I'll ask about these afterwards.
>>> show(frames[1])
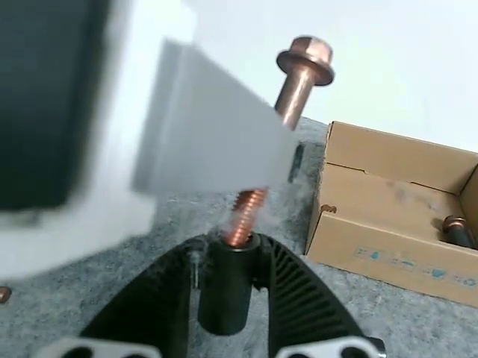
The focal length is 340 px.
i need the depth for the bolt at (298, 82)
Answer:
~0.115 m.
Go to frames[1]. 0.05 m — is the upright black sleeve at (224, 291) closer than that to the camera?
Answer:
No.
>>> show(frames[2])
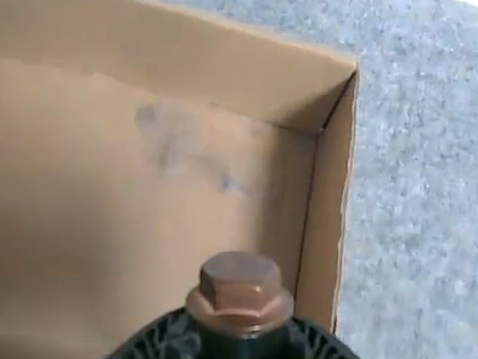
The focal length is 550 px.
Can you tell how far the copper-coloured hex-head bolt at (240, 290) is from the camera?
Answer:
~0.099 m.
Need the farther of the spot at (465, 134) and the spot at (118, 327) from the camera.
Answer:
The spot at (465, 134).
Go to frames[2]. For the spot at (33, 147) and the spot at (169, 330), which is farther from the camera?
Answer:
The spot at (33, 147).
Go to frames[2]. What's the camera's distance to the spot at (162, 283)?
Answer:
~0.219 m.
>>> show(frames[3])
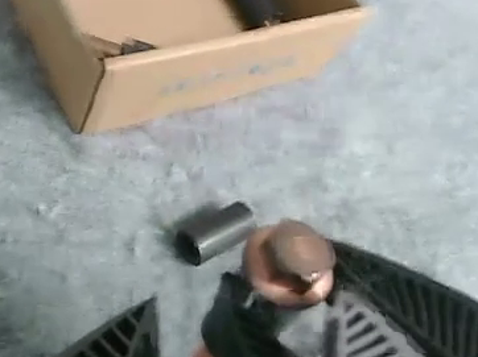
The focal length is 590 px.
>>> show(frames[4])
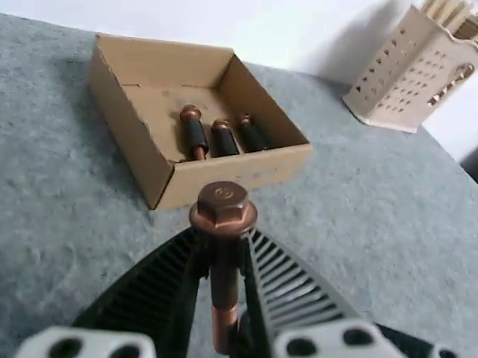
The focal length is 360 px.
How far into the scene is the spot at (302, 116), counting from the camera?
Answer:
~0.485 m.
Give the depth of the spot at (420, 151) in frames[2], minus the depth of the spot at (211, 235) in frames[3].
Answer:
0.051 m.
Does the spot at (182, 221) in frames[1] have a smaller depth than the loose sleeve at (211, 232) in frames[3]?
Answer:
No.
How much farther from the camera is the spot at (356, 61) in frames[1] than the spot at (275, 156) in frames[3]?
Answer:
0.181 m.
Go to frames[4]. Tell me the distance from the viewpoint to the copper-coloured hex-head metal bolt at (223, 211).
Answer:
~0.102 m.
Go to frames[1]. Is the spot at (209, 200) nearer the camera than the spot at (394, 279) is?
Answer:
No.
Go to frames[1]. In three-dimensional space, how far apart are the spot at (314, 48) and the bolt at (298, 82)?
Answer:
~0.012 m.
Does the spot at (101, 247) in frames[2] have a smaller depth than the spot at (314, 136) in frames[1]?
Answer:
Yes.
